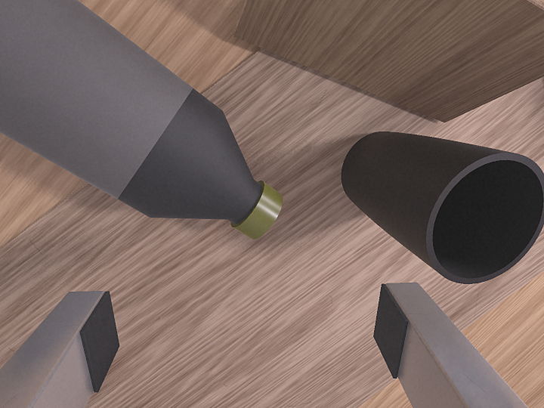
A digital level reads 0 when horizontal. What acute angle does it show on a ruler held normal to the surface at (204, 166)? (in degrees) Approximately 56°.
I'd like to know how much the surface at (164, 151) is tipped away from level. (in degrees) Approximately 8°.
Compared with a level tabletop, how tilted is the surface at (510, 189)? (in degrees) Approximately 90°.
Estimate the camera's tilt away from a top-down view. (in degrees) Approximately 23°.
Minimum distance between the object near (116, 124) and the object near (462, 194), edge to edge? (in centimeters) Approximately 4.7cm.
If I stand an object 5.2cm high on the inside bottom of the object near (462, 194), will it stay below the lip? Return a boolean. True
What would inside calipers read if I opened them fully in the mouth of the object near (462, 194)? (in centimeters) Approximately 5.4cm.
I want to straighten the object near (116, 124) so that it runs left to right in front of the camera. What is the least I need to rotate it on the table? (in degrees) Approximately 38°.
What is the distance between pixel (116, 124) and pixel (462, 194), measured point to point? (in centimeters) Approximately 18.1cm.
